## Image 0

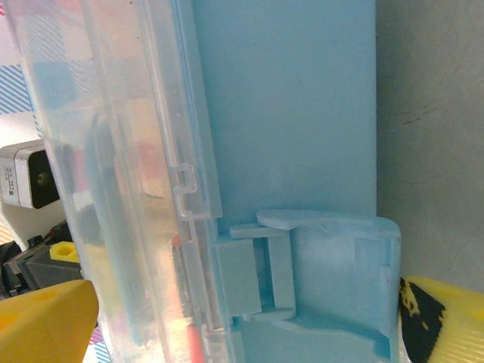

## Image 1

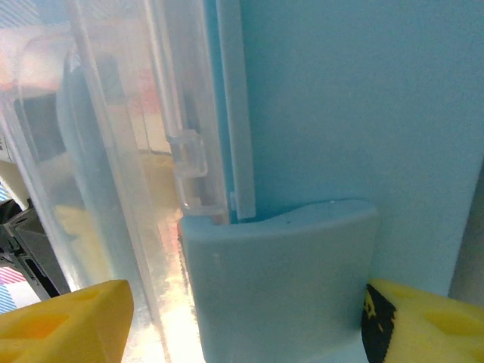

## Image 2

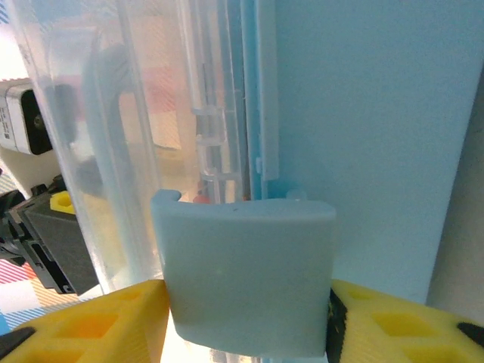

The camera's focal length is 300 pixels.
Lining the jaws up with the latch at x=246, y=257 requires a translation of 0.0 cm right and 2.3 cm up.
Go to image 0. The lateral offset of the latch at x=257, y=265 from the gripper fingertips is 0.4 cm right.
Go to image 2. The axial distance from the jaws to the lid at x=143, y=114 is 1.9 cm.
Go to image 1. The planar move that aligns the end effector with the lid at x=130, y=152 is 3.4 cm left and 4.2 cm up.
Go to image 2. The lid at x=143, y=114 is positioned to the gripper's left.
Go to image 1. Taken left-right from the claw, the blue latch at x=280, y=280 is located 0.9 cm right.
